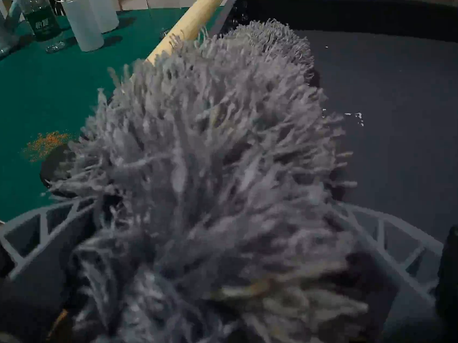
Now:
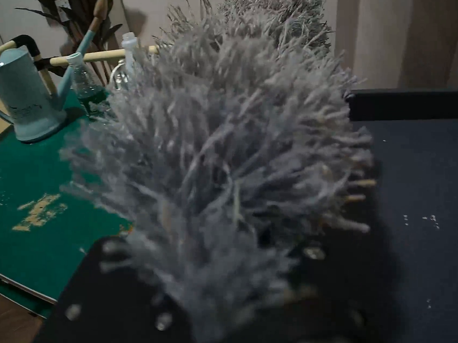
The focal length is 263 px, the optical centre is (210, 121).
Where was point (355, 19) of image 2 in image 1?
out of view
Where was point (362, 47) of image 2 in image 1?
hidden
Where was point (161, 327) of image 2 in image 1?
on the gripper
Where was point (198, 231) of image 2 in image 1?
moved
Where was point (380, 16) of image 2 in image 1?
out of view
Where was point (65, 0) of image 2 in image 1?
out of view
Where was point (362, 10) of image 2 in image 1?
out of view
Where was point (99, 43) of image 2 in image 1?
out of view
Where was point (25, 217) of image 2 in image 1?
out of view
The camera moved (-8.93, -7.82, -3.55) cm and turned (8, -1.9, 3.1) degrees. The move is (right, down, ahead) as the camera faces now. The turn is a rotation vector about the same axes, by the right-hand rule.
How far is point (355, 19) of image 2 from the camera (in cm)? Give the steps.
Same point in image 1: out of view, so can't triangulate
Depth ≈ 147.6 cm
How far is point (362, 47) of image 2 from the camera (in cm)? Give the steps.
Same point in image 1: hidden, so can't triangulate
Depth ≈ 155.5 cm
